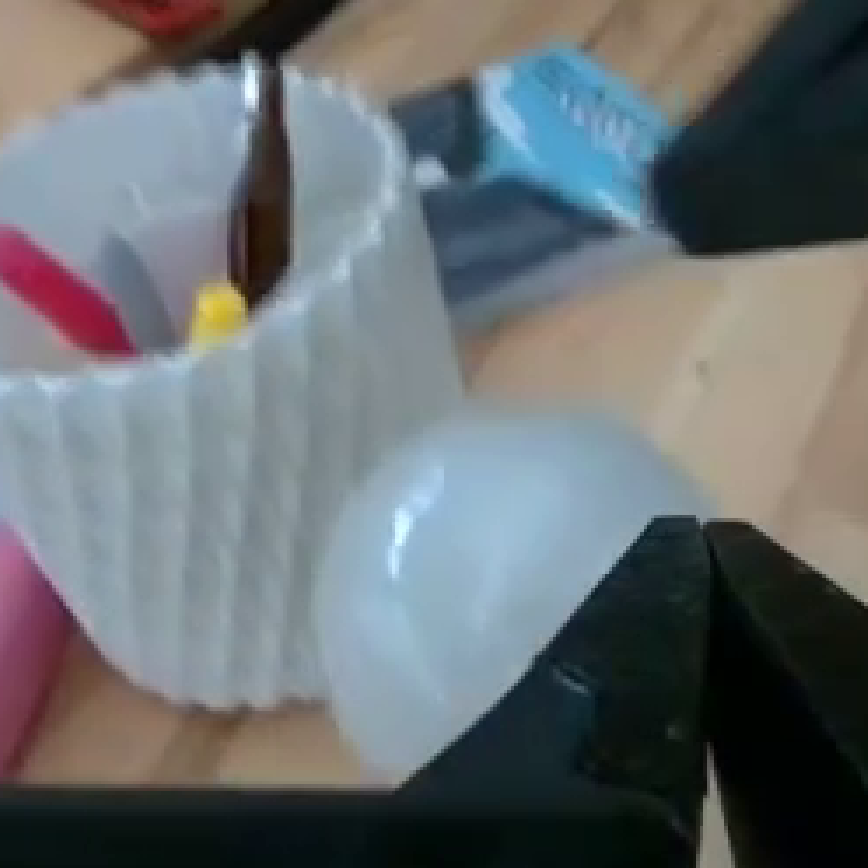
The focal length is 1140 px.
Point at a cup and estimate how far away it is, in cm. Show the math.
Position in the image: (173, 463)
Edge pixels: (11, 524), (424, 229)
Apparent size = sqrt((424 - 11)^2 + (524 - 229)^2) = 508 px
Actual size: about 10.8 cm
Depth = focal length * actual size / apparent size = 1140 * 10.8 / 508 = 24.2 cm
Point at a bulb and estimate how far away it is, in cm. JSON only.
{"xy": [435, 572], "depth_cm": 13.7}
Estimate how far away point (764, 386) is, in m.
0.356
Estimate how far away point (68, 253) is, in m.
0.281
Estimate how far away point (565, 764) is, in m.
0.061
